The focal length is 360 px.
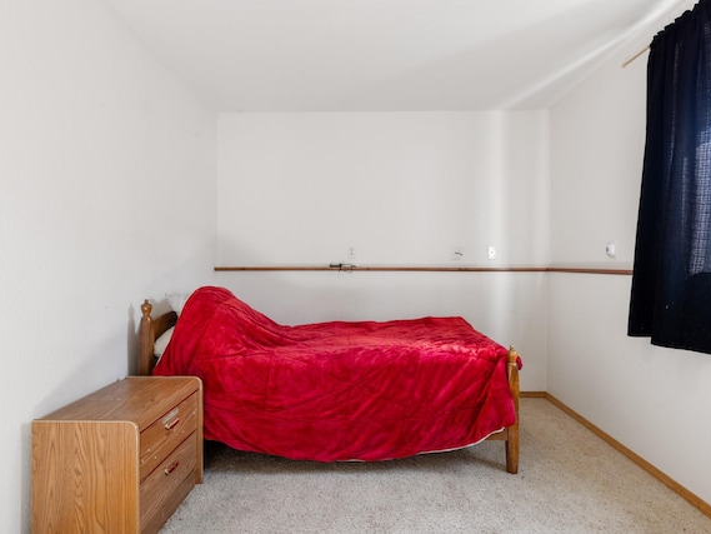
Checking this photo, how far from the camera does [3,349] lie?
1.23 metres

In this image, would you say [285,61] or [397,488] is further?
[285,61]

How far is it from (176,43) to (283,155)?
1167 mm

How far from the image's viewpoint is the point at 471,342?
2.17 metres

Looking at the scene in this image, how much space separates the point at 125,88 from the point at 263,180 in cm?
133

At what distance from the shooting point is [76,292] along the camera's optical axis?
1557 mm

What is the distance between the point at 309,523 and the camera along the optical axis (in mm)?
1567

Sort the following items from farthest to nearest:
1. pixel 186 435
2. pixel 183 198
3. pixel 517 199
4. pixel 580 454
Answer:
pixel 517 199
pixel 183 198
pixel 580 454
pixel 186 435

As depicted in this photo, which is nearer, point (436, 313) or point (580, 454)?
point (580, 454)

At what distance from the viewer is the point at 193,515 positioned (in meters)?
1.60

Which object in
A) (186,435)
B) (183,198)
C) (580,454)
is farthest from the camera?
(183,198)

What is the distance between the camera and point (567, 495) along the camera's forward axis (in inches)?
68.9

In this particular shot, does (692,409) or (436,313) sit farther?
(436,313)

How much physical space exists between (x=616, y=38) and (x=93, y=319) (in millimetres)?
3166

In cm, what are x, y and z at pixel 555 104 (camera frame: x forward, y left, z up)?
(298, -163, 133)

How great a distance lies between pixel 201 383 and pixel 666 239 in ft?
7.74

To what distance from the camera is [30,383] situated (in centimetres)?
133

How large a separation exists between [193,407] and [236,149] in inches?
87.2

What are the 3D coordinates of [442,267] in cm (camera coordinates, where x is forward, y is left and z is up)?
(311, -75, 0)

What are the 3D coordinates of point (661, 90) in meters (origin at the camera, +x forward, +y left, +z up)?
(1.83, -1.54, 0.89)

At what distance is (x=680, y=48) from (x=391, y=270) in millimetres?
2134

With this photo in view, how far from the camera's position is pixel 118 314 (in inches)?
72.6

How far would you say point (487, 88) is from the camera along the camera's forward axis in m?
2.70
